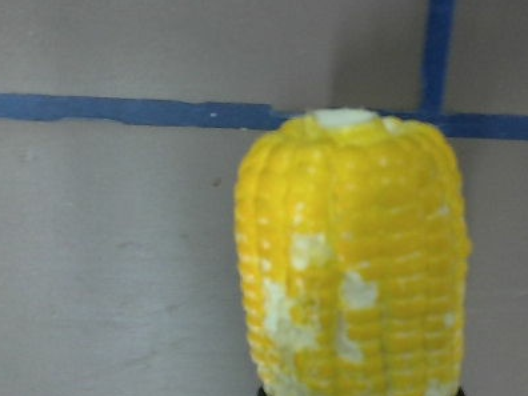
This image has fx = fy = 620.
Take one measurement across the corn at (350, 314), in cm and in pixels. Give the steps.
True size ≈ 5.4 cm
Endpoints: (246, 314), (463, 314)
Apparent size = 463 − 246 = 217 px
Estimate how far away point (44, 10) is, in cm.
21.4
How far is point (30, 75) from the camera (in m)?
0.221
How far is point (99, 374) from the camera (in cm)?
25.9
